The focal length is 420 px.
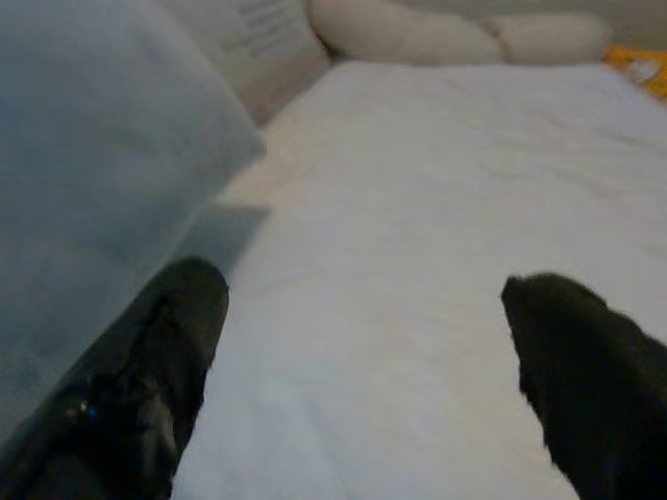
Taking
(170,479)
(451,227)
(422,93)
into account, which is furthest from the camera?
(422,93)

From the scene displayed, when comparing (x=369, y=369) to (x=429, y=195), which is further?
(x=429, y=195)

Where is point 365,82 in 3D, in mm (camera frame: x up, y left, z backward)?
(325, -64, -839)

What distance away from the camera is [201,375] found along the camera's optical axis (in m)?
0.084

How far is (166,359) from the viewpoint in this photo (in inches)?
2.76

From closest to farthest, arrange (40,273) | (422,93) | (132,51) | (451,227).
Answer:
(40,273)
(132,51)
(451,227)
(422,93)

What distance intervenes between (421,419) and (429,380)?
29mm

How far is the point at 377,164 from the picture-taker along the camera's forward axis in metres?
0.548

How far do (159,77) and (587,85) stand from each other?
874mm

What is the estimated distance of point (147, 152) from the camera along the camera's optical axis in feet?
0.947

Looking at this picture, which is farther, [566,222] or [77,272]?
[566,222]

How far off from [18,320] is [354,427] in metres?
0.192

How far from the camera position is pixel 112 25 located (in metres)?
0.273

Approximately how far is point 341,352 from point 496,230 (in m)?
0.228

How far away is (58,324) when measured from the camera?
0.214 m

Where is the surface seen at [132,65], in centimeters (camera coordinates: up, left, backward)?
(12.2, 13.5, -28.4)

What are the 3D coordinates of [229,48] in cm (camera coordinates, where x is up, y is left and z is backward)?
(29.9, 15.6, -63.7)

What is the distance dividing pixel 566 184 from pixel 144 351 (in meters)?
0.562

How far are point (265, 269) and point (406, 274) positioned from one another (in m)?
0.124

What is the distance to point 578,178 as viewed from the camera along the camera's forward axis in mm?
534

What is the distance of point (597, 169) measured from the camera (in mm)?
558

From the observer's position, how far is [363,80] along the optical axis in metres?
0.848
